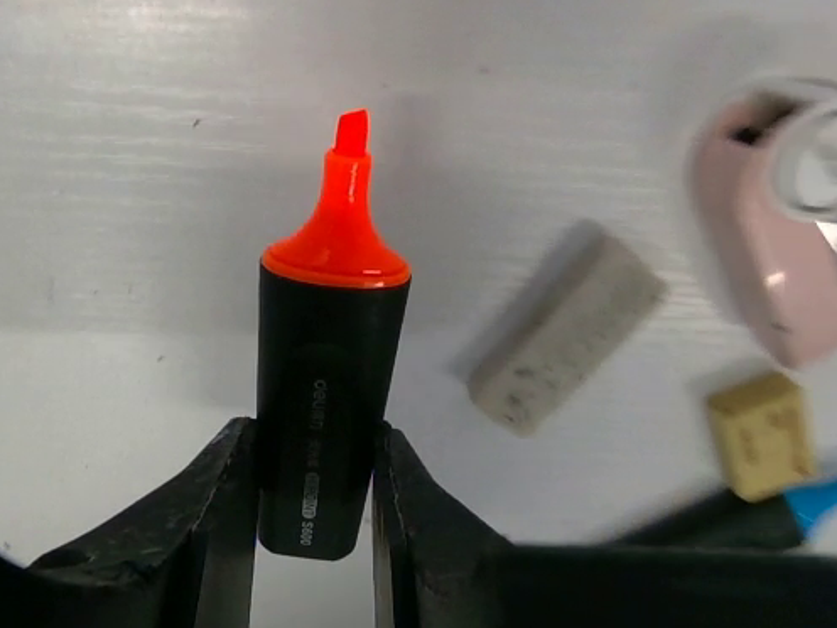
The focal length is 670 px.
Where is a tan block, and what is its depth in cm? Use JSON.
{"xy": [760, 434], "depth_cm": 18.2}
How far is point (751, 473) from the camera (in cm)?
18.8
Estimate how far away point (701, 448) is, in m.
0.20
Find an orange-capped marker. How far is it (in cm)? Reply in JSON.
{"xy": [331, 358], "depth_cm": 12.2}
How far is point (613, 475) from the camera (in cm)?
20.2
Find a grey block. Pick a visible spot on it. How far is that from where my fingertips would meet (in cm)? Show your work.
Where the fingertips would meet: pixel (317, 438), depth ≈ 14.9 cm
Grey block: pixel (567, 326), depth ≈ 16.5 cm
Ahead = object depth - fingertip depth = 16.5 - 14.9 = 1.6 cm
Right of the fingertips ≈ 6.2 cm
Down from the fingertips ≈ -2.6 cm
Total distance = sqrt(ahead^2 + right^2 + down^2) = sqrt(1.6^2 + 6.2^2 + (-2.6)^2) = 6.9 cm
